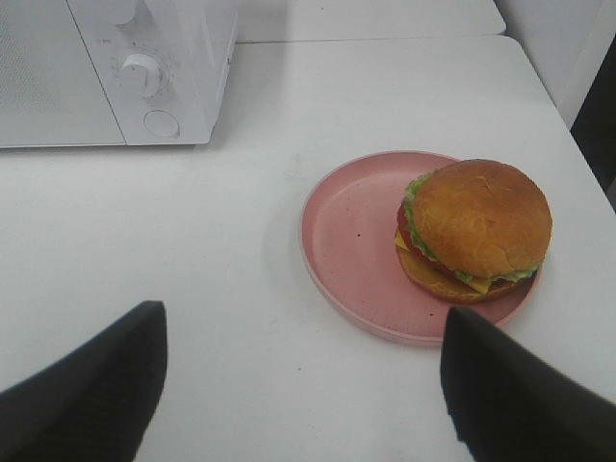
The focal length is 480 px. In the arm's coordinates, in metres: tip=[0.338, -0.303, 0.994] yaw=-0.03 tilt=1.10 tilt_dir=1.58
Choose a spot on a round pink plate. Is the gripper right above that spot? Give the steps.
Round pink plate: at (351, 241)
Spot straight below the gripper: below the image
Offset right in the image ≈ 0.027 m
Offset up in the image ≈ 0.209 m
Image right, in the arm's axes = (cos(yaw), sin(yaw)) = (cos(-0.03), sin(-0.03)) = (1.000, -0.030)
Image up, in the arm's axes = (-sin(yaw), cos(yaw)) = (0.030, 1.000)
Move = offset right · image right + offset up · image up = 0.027 · (1.000, -0.030) + 0.209 · (0.030, 1.000) = (0.033, 0.208) m
Goal = tip + move = (0.338, -0.303) + (0.033, 0.208) = (0.371, -0.095) m
Distance to move = √(0.033² + 0.208²) = 0.211 m
Lined up (within 0.02 m)? 0.211 ≥ 0.02, so no
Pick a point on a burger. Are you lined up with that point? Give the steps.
Burger: at (476, 229)
Spot straight below the gripper: below the image
Offset right in the image ≈ 0.106 m
Offset up in the image ≈ 0.153 m
Image right, in the arm's axes = (cos(yaw), sin(yaw)) = (cos(-0.03), sin(-0.03)) = (1.000, -0.030)
Image up, in the arm's axes = (-sin(yaw), cos(yaw)) = (0.030, 1.000)
Move = offset right · image right + offset up · image up = 0.106 · (1.000, -0.030) + 0.153 · (0.030, 1.000) = (0.111, 0.150) m
Goal = tip + move = (0.338, -0.303) + (0.111, 0.150) = (0.449, -0.153) m
Distance to move = √(0.111² + 0.150²) = 0.187 m
Lined up (within 0.02 m)? 0.187 ≥ 0.02, so no
